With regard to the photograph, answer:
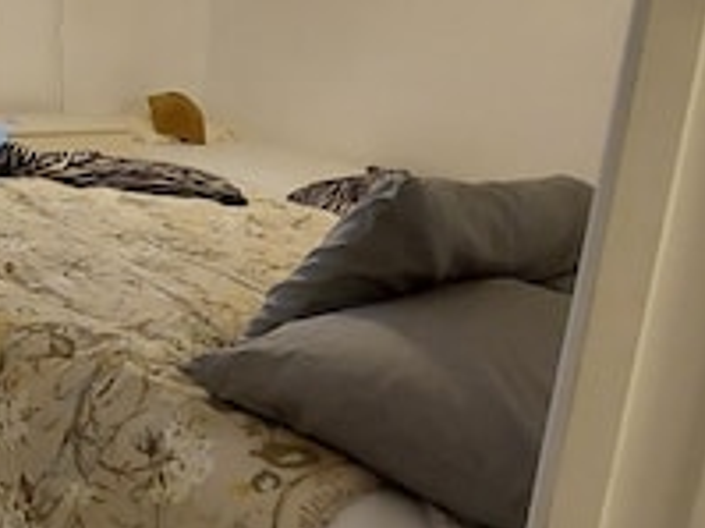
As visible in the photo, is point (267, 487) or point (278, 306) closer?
point (267, 487)

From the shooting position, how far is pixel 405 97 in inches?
188

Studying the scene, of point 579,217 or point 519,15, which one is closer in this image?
point 579,217

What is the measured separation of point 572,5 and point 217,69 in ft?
6.25

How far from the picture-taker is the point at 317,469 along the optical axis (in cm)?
116

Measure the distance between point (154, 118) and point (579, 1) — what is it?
2.04 meters

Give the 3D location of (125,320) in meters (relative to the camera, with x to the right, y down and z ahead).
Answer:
(-0.38, 0.10, 1.51)

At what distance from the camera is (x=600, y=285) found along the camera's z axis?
1.77 feet

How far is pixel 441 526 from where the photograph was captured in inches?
44.9

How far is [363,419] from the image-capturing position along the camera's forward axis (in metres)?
1.17

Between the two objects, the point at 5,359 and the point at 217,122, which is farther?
the point at 217,122

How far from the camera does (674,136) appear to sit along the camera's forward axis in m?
0.51

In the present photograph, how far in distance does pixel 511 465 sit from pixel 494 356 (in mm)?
146

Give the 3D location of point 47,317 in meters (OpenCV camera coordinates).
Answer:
(-0.49, 0.09, 1.44)

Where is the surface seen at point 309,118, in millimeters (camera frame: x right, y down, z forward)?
(-259, -786, 5033)

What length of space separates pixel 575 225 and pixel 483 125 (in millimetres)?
3182

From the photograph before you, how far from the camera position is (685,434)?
53 cm

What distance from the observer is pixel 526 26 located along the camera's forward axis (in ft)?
14.7

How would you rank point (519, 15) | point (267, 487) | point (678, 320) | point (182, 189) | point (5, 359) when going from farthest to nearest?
1. point (519, 15)
2. point (182, 189)
3. point (5, 359)
4. point (267, 487)
5. point (678, 320)

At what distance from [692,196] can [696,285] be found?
44 millimetres

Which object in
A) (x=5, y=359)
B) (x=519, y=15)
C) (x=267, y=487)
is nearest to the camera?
(x=267, y=487)

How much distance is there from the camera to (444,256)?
53.4 inches

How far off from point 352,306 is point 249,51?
13.2 feet
